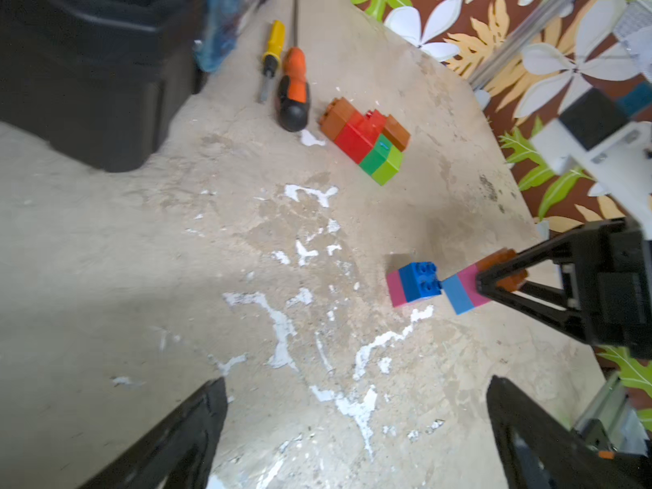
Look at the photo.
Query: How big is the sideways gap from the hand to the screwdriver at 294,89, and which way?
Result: 63 millimetres left
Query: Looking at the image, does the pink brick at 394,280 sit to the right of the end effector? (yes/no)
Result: Yes
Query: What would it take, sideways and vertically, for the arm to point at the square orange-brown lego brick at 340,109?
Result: 21 millimetres left, 72 millimetres up
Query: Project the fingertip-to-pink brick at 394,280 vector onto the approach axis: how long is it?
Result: ~164 millimetres
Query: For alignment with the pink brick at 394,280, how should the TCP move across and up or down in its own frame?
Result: 34 millimetres right, 69 millimetres down
